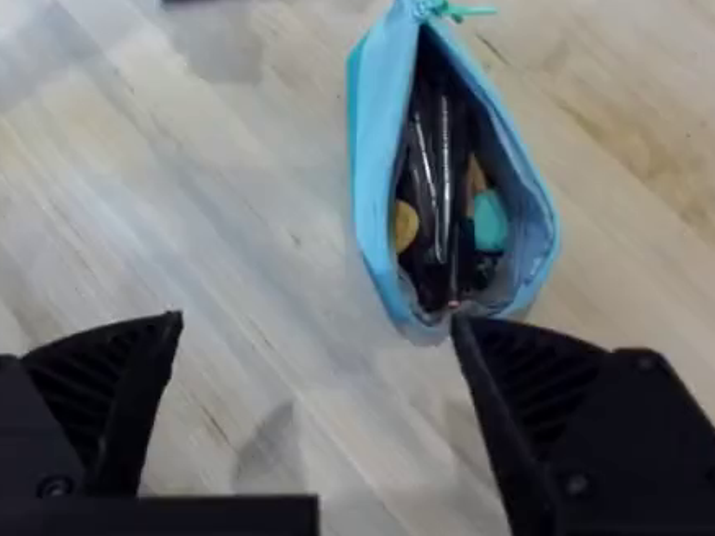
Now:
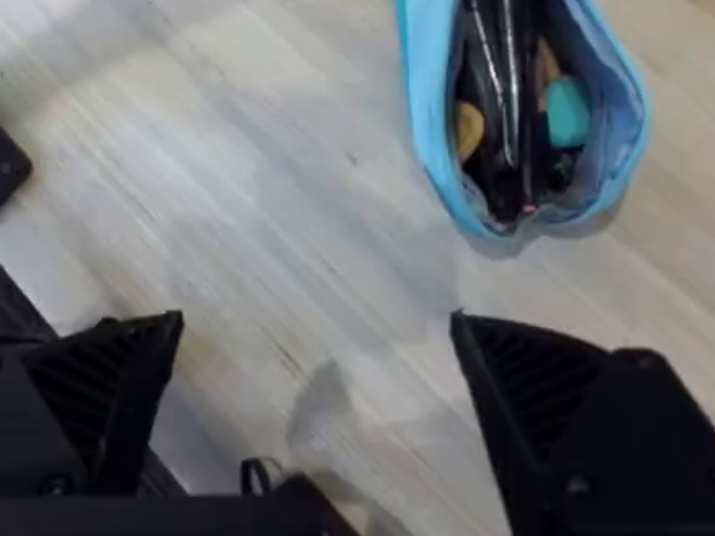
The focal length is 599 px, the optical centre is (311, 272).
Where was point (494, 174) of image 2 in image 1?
[425, 268]
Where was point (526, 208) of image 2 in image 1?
[450, 302]
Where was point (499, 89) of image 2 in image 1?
[434, 193]
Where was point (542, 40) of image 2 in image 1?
[473, 156]
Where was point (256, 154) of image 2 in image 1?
[204, 224]
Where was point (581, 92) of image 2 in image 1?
[503, 205]
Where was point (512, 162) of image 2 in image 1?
[441, 259]
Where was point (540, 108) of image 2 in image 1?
[468, 215]
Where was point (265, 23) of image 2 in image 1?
[226, 105]
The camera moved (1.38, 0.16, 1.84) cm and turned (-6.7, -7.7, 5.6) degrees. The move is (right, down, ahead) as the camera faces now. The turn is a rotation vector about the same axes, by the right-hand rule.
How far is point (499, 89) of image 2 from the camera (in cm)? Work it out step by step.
In image 1: (434, 193)
Lens distortion: small
Without the rotation = (434, 193) rotated by (6.7, 7.7, -5.6) degrees = (512, 99)
Shift in x = 512 - 499 = 13 px
Pixels from centre = 512 - 311 = 201 px
Depth = (focal length * move right - pixels from centre * move ahead) / shift = (599 * 1.38 - 201 * 1.84) / 13 = (826.62 - 369.84) / 13 = 456.78 / 13 = 35.1 cm
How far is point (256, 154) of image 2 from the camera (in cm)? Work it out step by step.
In image 1: (204, 224)
Lens distortion: small
Without the rotation = (204, 224) rotated by (6.7, 7.7, -5.6) degrees = (277, 161)
Shift in x = 277 - 256 = 21 px
Pixels from centre = 277 - 311 = -34 px
Depth = (focal length * move right - pixels from centre * move ahead) / shift = (599 * 1.38 - (-34) * 1.84) / 21 = (826.62 - (-62.56)) / 21 = 889.18 / 21 = 42.3 cm
